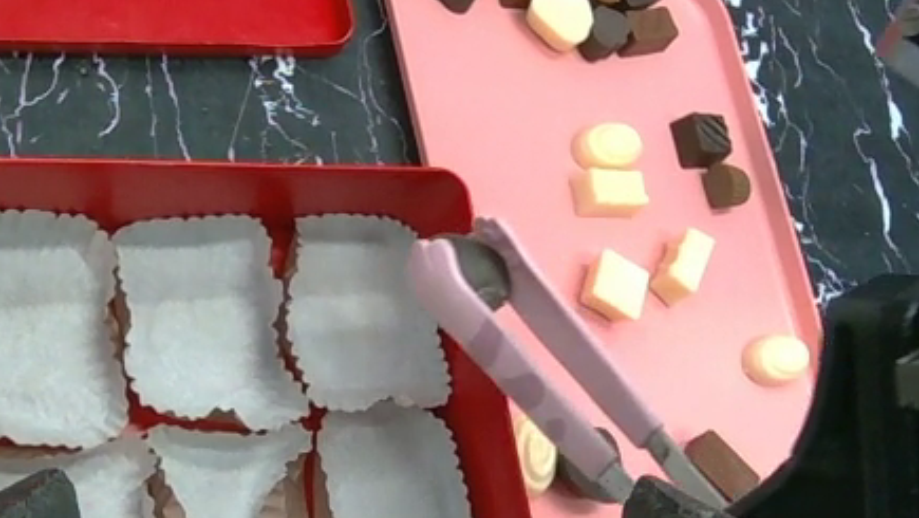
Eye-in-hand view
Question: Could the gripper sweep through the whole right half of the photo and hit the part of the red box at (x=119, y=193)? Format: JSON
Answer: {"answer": "no"}

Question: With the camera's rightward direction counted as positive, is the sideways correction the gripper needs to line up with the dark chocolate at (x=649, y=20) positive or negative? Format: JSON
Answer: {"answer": "positive"}

